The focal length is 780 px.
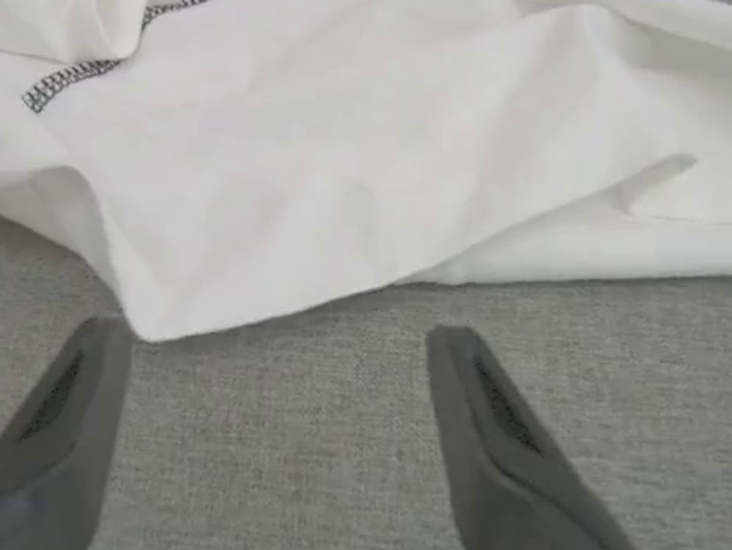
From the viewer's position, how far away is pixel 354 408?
16.8 cm

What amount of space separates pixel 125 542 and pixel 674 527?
108 millimetres

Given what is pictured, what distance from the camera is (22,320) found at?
0.178 m

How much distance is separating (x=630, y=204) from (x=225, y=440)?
10.2 centimetres

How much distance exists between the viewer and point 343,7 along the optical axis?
0.214 meters

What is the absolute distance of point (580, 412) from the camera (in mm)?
170

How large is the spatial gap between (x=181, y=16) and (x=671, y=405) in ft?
0.529

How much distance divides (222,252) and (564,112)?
80 mm

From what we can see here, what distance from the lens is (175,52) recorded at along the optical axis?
212 mm

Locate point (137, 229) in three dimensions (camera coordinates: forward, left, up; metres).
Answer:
(0.171, 0.051, 0.010)

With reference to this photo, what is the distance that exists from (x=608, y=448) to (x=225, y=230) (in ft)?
0.301

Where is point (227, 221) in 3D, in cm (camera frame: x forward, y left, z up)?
(17.5, 3.1, 1.2)

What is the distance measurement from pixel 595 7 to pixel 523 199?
55 millimetres

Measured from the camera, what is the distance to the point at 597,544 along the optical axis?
0.076 metres

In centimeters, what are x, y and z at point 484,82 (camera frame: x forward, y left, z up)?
(18.5, -2.7, 4.4)

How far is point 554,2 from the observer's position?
19.8 centimetres

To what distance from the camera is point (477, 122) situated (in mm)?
182

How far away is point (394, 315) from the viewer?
17.9cm
